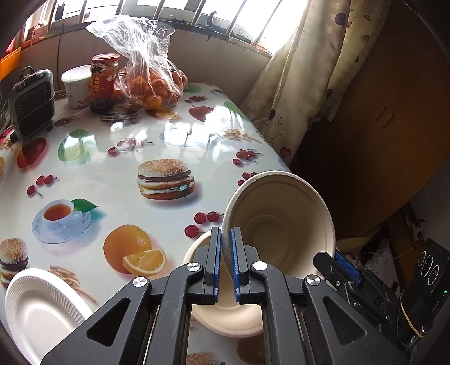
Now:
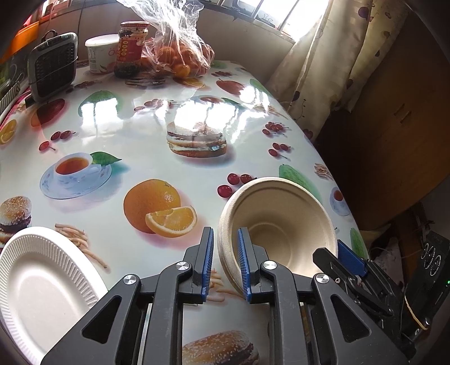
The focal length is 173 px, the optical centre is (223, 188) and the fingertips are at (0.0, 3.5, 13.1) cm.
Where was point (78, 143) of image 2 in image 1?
[60, 189]
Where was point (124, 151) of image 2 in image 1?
[101, 197]
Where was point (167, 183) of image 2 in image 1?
[139, 228]
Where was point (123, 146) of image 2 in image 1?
[100, 192]
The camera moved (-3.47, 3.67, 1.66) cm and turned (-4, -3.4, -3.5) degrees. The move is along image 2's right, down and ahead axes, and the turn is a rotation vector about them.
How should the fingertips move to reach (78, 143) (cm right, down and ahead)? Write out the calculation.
In image 1: (60, 189)
Lens distortion: too large to triangulate
Depth ≈ 17.0 cm
Right of the camera ≈ -20.0 cm
Down from the camera ≈ -6.1 cm
Offset = (right, down, depth) − fingertips = (-20.0, -6.1, 17.0) − (0.0, 3.5, 13.1) = (-20.0, -9.6, 3.9) cm
Between the fingers? no
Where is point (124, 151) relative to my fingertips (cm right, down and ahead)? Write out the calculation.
In image 1: (101, 197)
Lens distortion: too large to triangulate
Depth ≈ 19.5 cm
Right of the camera ≈ -12.9 cm
Down from the camera ≈ -4.8 cm
Offset = (right, down, depth) − fingertips = (-12.9, -4.8, 19.5) − (0.0, 3.5, 13.1) = (-12.9, -8.3, 6.4) cm
Between the fingers? no
